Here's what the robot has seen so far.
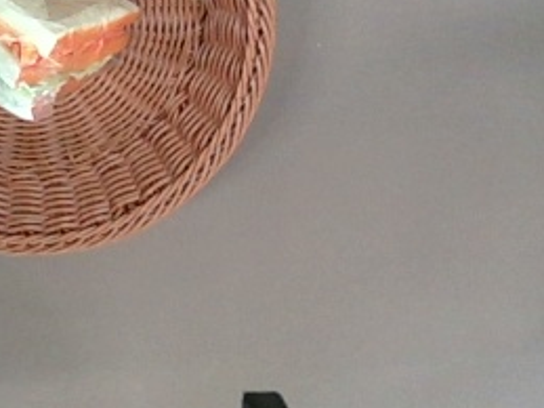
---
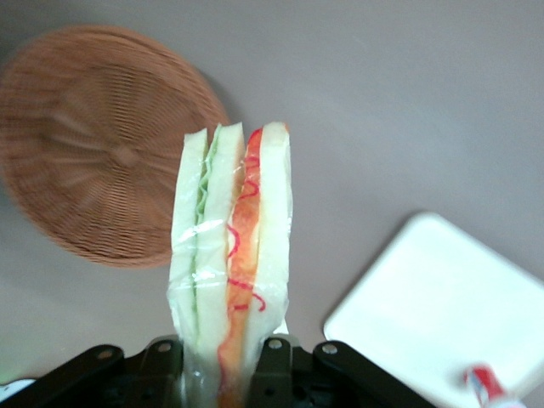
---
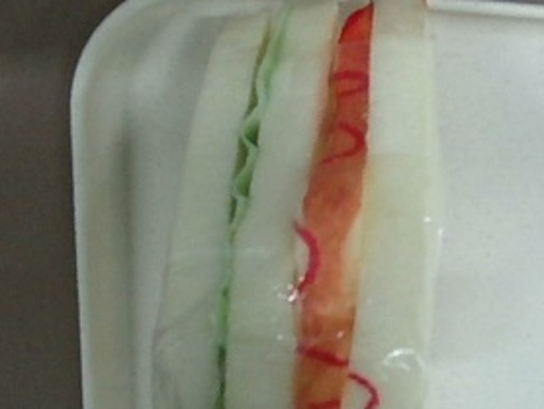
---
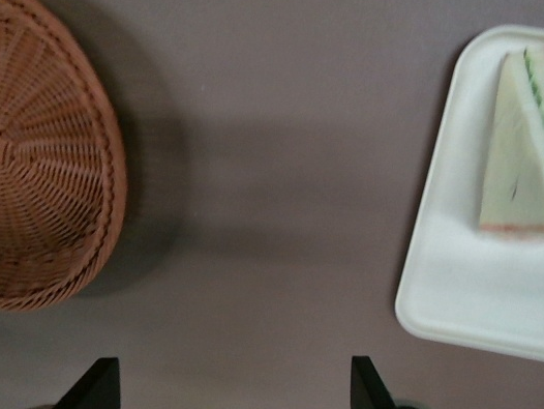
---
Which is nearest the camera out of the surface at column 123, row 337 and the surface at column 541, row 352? The surface at column 541, row 352
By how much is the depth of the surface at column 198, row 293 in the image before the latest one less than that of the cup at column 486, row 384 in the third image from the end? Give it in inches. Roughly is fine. 15 in
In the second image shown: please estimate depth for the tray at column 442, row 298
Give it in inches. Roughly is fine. Roughly 20 in
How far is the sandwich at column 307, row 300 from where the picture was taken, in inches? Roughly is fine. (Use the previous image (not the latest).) Roughly 5 in
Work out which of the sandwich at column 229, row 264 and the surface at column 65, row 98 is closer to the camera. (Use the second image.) The sandwich at column 229, row 264
